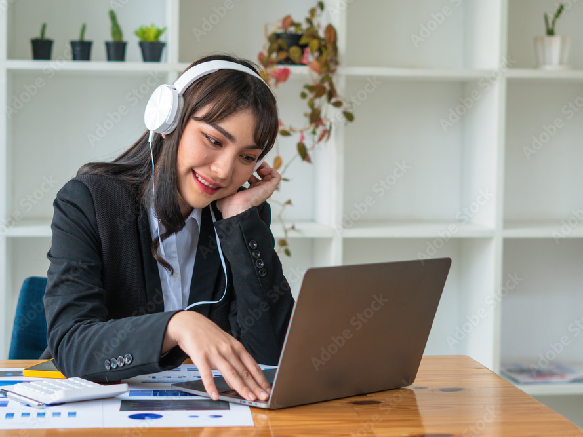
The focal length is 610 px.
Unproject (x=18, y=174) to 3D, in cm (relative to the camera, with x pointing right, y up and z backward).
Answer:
(-107, 17, -242)

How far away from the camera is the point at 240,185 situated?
1419 millimetres

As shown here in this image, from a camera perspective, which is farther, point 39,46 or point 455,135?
point 455,135

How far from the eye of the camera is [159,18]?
245cm

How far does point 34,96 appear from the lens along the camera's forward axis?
2.40 meters

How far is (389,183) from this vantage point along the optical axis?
2625mm

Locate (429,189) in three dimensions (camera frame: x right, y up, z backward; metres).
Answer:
(0.59, 0.13, -2.64)

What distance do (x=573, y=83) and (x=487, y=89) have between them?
518 mm

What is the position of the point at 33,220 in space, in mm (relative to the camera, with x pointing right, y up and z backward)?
(-993, -8, -2372)

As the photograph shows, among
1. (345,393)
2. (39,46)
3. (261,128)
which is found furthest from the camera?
(39,46)

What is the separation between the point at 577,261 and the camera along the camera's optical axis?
8.85ft

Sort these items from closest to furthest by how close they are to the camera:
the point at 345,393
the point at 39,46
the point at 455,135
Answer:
the point at 345,393
the point at 39,46
the point at 455,135

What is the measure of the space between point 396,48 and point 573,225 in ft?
3.40

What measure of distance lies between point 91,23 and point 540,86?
1.87 meters

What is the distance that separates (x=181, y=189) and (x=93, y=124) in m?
1.22

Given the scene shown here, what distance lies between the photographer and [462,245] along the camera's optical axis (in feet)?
8.68

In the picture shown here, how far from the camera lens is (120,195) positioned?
1.33 m

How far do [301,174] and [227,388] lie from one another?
5.62 feet

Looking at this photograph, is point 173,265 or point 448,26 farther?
point 448,26

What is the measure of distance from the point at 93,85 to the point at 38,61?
34 cm

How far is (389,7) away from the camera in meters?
2.58

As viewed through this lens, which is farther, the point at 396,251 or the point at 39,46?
the point at 396,251

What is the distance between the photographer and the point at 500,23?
2.25 meters
